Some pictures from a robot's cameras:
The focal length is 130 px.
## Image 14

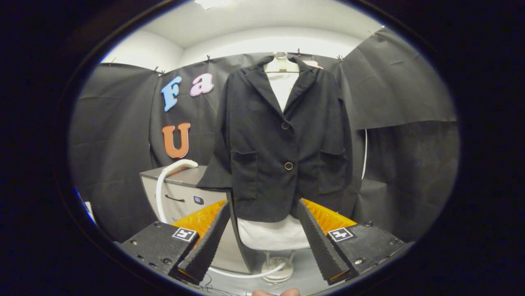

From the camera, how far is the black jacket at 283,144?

~0.365 metres.

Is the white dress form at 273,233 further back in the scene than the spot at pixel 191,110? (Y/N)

N.

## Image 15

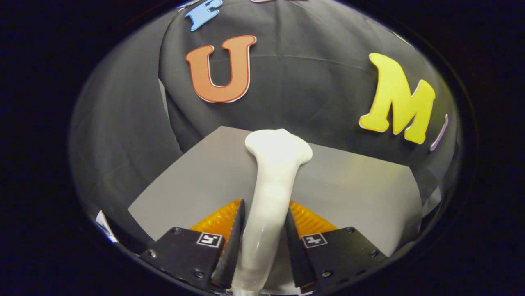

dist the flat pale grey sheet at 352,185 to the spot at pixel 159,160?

~0.704 metres.

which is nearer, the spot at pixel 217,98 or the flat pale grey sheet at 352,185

The flat pale grey sheet at 352,185.

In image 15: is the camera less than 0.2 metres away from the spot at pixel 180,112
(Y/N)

N.

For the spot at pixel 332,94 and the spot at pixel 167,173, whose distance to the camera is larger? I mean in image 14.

The spot at pixel 167,173.

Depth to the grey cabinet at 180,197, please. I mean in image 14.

~0.414 metres.

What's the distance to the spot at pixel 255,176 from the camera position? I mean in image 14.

~0.362 metres.

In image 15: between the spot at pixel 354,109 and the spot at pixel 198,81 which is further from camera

The spot at pixel 198,81.

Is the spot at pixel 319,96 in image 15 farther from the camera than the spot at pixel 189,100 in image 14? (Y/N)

N.

